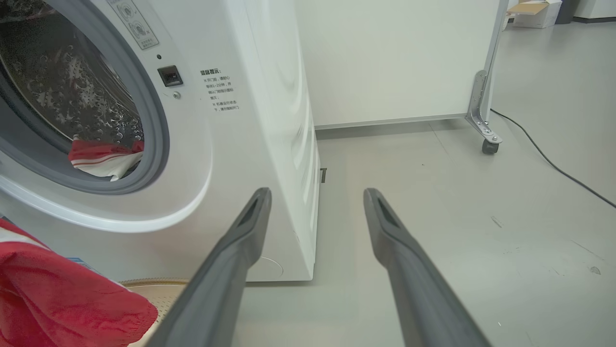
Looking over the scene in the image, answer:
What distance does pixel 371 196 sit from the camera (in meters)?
0.10

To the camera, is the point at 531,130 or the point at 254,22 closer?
the point at 254,22

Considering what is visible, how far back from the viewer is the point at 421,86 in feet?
2.61

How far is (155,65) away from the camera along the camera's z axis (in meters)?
0.24

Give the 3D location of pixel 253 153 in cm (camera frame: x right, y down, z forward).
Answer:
(-6.5, -2.4, 28.4)

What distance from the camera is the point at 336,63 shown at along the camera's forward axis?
772 millimetres

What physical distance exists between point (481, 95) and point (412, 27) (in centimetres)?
35.4

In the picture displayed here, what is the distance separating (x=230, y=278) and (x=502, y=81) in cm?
157.4

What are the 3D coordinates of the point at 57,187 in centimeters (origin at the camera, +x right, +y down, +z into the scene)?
(-41.2, 2.2, 37.0)

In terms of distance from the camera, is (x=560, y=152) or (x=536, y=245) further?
(x=560, y=152)

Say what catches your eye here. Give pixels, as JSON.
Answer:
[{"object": "cable", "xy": [553, 165]}]

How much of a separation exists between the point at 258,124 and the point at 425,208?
54.1cm

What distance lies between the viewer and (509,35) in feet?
5.85

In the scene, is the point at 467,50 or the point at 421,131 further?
the point at 421,131

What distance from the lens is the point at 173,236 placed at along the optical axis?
0.40 m

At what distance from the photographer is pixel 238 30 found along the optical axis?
213 millimetres

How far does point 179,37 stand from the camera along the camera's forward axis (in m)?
0.21

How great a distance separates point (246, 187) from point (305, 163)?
0.680ft
